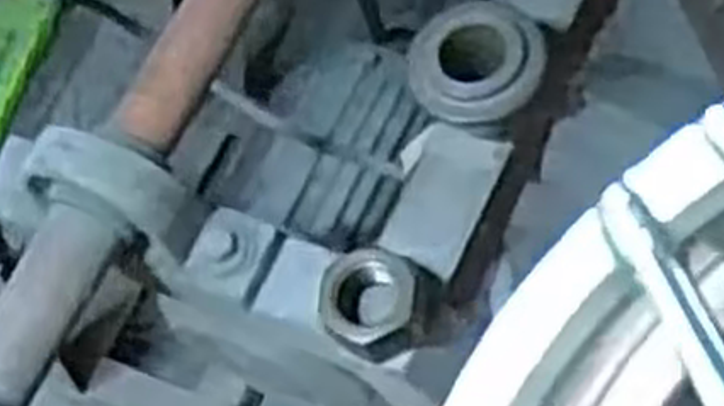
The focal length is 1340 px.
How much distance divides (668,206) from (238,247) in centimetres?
33.2

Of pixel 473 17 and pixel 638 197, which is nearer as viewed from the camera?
pixel 638 197

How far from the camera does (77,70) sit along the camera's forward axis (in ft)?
4.62

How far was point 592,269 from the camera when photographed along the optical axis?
44.0 centimetres

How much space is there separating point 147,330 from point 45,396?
4.83 inches

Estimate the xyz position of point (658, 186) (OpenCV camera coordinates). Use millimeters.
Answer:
(95, -5, 426)

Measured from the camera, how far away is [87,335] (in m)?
1.29

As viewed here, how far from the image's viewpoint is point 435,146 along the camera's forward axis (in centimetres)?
73.3

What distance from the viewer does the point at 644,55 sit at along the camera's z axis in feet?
4.24

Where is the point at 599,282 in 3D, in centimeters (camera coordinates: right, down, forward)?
(7.8, 2.6, 44.1)

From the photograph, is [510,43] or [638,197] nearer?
[638,197]

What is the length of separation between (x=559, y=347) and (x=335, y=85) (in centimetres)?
70.3

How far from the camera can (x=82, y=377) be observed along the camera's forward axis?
4.216ft

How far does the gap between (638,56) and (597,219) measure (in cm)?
88.9

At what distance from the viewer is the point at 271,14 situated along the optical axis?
1.39 metres

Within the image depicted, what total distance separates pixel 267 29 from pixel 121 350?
359 mm

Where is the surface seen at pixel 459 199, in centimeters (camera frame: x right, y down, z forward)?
(5.3, -0.2, 73.0)

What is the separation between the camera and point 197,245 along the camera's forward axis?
71.8 centimetres

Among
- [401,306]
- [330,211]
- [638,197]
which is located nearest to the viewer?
[638,197]

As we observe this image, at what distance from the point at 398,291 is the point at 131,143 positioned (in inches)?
6.30

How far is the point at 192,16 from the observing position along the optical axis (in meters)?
0.73

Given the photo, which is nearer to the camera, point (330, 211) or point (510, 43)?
point (510, 43)

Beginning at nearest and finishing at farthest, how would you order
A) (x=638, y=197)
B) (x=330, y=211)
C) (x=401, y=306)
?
(x=638, y=197) → (x=401, y=306) → (x=330, y=211)
